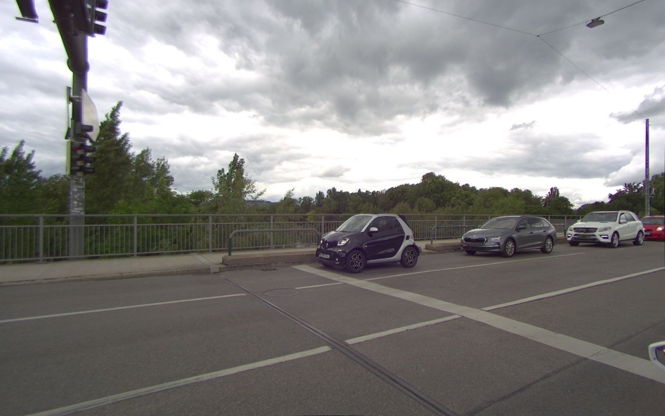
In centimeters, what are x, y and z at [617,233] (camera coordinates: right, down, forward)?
(1376, 110, 1666)

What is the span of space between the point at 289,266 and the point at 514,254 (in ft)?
27.0

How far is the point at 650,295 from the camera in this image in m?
6.15

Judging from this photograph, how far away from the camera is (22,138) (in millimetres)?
24563

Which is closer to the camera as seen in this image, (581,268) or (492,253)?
(581,268)

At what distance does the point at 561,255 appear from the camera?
1199cm

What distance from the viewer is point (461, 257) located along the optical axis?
37.7 ft

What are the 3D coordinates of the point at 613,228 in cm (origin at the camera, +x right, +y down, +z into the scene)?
(1341, 82, 1642)

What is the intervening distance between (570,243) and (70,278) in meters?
20.4

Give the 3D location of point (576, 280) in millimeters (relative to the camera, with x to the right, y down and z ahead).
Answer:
(5151, 1443, 7262)

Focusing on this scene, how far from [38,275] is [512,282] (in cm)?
1031

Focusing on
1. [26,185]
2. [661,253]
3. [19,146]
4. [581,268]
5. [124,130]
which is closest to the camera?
[581,268]

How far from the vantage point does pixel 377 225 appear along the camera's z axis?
32.5 ft

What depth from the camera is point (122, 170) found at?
66.8 feet

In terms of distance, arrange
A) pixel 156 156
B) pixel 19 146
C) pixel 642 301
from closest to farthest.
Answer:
1. pixel 642 301
2. pixel 19 146
3. pixel 156 156

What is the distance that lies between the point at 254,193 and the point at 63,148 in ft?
29.6

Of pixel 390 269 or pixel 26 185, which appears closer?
pixel 390 269

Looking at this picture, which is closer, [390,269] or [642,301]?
[642,301]

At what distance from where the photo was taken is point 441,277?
797 centimetres

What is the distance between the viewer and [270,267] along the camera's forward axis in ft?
31.5

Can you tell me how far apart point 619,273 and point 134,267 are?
11.9 m

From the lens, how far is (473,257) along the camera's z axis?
11.5 metres

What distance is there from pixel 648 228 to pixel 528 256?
15.0 metres
